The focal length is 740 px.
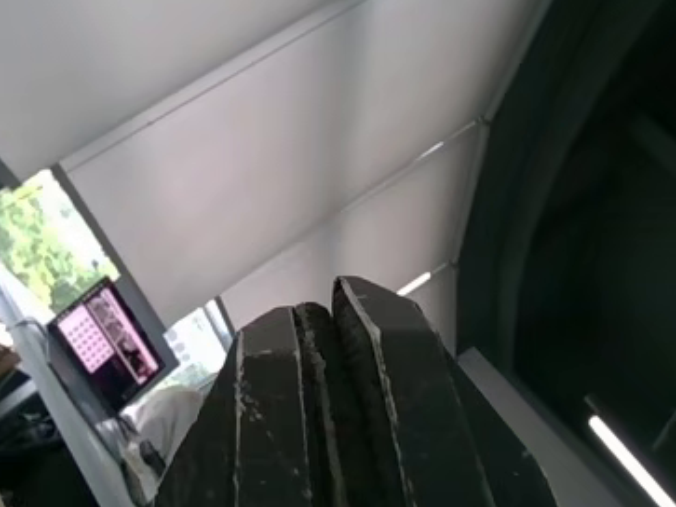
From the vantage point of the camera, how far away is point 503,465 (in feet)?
0.209

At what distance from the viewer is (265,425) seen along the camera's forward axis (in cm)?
6.6

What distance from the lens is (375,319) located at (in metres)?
0.077

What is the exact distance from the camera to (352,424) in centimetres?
7.0

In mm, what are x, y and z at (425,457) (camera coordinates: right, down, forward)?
(7, 17, 62)

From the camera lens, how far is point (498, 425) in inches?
2.64

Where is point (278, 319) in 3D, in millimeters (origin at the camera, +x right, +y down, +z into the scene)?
(-7, 8, 85)

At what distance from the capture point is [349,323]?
80mm

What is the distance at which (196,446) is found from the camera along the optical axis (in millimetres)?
65

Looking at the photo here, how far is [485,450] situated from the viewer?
64 mm

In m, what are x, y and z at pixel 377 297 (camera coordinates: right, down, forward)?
(0.004, 0.005, 0.086)

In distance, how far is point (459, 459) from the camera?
0.063 meters
